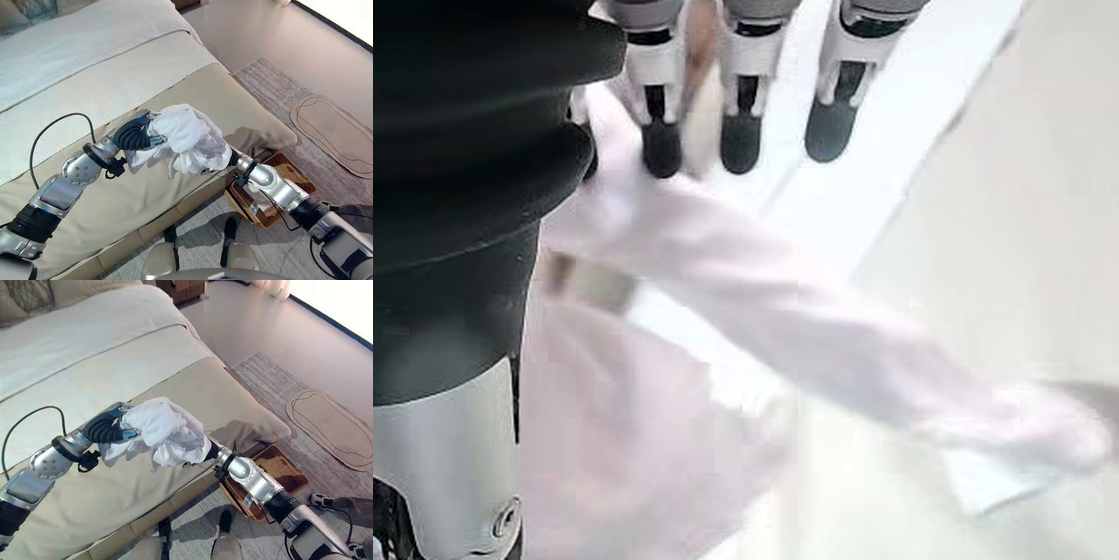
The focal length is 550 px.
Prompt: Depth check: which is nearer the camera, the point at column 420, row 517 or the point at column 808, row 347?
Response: the point at column 420, row 517

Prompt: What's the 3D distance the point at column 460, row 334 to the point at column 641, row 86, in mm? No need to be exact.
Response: 103 millimeters

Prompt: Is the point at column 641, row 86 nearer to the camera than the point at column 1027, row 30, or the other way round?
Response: the point at column 641, row 86

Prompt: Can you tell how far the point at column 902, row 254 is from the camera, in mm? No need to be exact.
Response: 600 millimeters

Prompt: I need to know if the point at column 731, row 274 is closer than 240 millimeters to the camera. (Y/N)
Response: Y

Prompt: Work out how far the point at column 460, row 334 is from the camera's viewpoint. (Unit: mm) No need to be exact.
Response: 66 millimeters

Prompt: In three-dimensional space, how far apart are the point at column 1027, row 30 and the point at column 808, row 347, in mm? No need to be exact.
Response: 611 millimeters

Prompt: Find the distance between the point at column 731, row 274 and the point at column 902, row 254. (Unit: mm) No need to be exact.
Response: 465 millimeters

